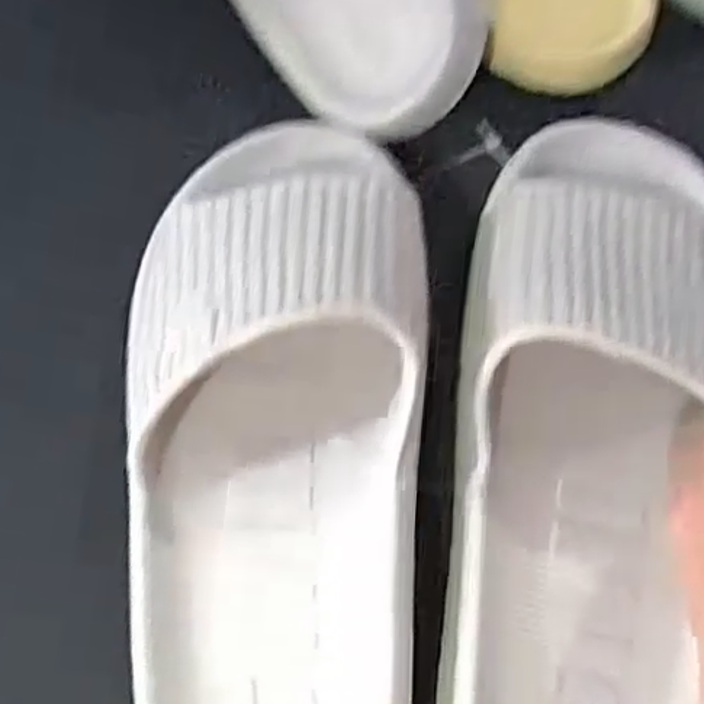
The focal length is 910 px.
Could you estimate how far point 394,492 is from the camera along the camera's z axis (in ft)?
1.022

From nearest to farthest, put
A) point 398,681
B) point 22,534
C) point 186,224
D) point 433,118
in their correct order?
point 398,681 → point 186,224 → point 433,118 → point 22,534

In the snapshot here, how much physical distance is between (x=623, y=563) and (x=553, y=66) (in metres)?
0.214

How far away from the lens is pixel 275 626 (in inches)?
11.95

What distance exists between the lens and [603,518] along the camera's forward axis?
0.322 metres

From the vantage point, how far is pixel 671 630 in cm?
30.8

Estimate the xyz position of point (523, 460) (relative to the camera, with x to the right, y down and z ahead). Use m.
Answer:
(0.061, 0.039, 0.327)

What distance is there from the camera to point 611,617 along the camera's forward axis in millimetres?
310

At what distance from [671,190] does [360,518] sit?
166 mm

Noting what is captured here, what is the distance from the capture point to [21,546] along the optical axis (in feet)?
1.728

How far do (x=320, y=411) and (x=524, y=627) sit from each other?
10.6 centimetres

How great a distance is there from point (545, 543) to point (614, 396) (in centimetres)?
6.1

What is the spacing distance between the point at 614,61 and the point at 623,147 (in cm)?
5.7

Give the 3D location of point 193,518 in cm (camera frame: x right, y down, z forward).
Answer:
(-5.5, 5.8, 31.5)

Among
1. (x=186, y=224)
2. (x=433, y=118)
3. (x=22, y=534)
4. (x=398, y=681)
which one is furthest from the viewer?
(x=22, y=534)

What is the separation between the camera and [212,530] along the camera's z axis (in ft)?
1.030

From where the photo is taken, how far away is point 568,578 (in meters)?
0.314

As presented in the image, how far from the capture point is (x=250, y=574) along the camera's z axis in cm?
30.9

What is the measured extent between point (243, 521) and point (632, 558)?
13.5cm

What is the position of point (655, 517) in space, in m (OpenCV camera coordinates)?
(0.105, 0.058, 0.321)

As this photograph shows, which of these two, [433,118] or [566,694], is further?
[433,118]

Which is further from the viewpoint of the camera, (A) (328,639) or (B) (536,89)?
(B) (536,89)

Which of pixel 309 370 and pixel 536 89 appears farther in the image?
pixel 536 89
